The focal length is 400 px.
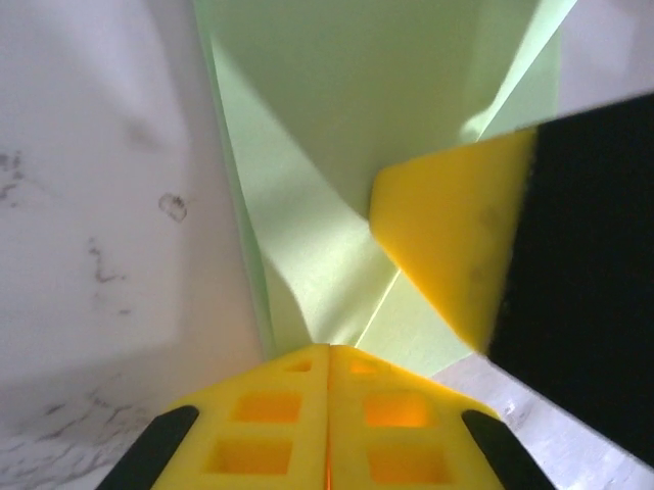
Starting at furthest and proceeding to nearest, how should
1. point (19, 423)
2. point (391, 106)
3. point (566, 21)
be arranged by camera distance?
point (566, 21)
point (391, 106)
point (19, 423)

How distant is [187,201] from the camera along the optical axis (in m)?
0.070

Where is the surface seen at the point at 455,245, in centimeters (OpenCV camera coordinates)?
(2.1, 0.0, 6.3)

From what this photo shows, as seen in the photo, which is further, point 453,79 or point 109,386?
point 453,79

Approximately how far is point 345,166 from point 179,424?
5.6cm

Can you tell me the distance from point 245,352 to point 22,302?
3.9 centimetres

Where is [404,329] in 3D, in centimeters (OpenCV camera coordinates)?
(2.0, 2.2, 10.3)

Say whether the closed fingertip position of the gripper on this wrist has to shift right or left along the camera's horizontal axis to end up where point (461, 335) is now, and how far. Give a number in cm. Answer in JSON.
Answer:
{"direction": "right", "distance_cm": 2.1}

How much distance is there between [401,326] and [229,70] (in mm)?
70

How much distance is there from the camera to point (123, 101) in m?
0.062

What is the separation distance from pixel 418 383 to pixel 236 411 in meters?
0.032

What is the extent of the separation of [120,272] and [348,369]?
0.148 ft

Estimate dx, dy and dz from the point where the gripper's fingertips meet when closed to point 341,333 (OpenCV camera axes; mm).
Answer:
(3, -9, -2)

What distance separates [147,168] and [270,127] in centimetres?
2.3

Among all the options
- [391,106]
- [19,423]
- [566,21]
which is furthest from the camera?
[566,21]

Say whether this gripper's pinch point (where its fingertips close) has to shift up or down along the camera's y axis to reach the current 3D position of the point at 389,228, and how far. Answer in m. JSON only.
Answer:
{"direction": "up", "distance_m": 0.033}

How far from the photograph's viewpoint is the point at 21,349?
0.063m

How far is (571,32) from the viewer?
0.364ft

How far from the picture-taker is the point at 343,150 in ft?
0.269

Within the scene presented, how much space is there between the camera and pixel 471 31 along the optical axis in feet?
0.299

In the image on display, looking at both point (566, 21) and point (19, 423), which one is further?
point (566, 21)

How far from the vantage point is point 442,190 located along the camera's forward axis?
0.065 m

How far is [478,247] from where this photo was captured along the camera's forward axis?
0.195 ft

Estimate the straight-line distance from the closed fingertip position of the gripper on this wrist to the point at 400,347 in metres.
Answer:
0.020

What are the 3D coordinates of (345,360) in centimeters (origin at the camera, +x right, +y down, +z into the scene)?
(0.4, 2.4, 8.1)

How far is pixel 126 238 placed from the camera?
67mm
